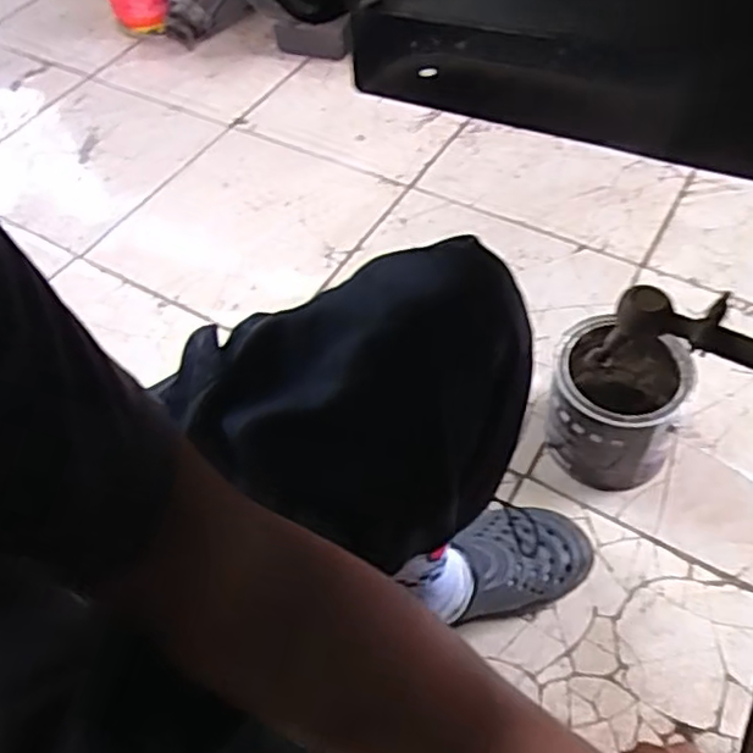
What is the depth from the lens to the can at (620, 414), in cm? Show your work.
Edge pixels: (657, 337), (599, 491)
Real size parallel to the image plane ≈ 19.9 cm
Apparent size = √((657 − 599)² + (491 − 337)²) = 165 px
Focal length ≈ 750 px
Depth = focal length × real size / apparent size = 750 × 19.9 / 165 = 90.5 cm
